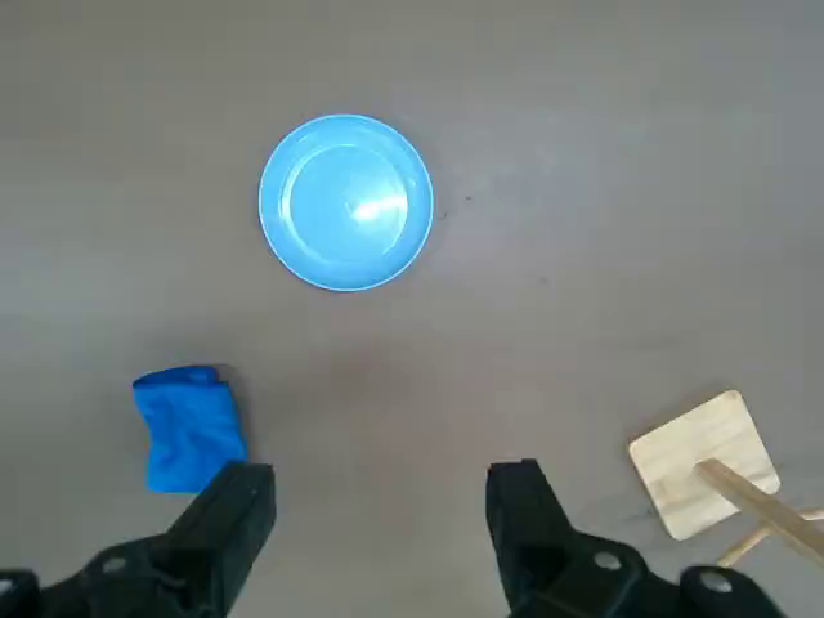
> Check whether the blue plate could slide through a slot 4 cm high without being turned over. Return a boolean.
True
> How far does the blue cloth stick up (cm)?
5.6 cm.
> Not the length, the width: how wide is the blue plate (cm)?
19.8 cm.
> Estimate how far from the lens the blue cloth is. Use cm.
57.6 cm.
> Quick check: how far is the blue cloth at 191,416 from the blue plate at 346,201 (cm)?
30.9 cm.
